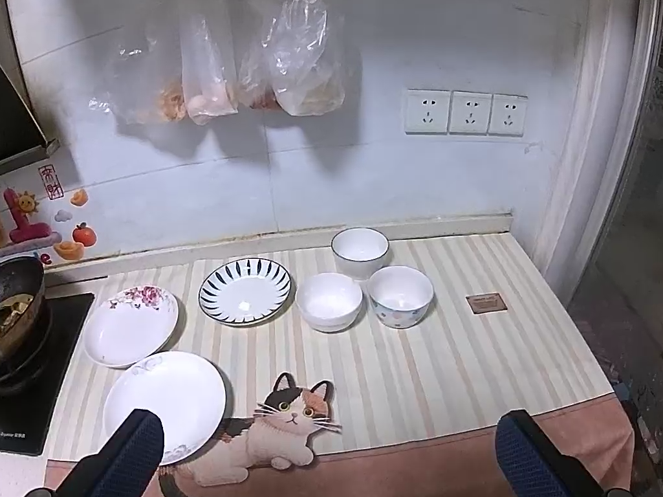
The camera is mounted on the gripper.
**Question:** To push the striped cloth at pixel (448, 374) off the nearer of the photo's left and right edges, which side of it do I poke, right or left?
**Answer:** Left

**Question:** Would taping a card over the left half of the image leave the striped cloth at pixel (448, 374) mostly uncovered?
**Answer:** Yes

